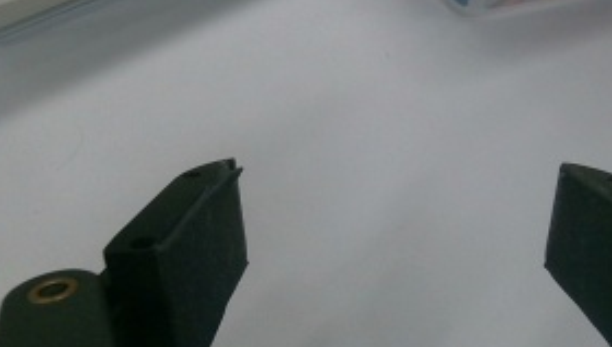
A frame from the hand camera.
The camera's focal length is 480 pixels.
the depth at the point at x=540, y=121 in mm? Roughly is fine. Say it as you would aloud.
Two hundred millimetres.
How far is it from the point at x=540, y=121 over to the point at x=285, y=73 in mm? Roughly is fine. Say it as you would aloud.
One hundred fifteen millimetres.
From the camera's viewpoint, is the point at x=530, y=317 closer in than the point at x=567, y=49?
Yep.
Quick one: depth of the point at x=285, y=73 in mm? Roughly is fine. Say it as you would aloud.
Two hundred eighteen millimetres.
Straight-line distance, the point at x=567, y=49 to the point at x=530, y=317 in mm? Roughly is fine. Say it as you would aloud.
One hundred forty-three millimetres.
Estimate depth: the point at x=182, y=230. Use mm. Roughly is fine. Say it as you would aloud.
Eighty-two millimetres.
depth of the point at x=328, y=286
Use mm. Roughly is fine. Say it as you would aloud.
One hundred sixty-two millimetres.
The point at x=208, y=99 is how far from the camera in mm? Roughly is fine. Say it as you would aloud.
Two hundred eleven millimetres.
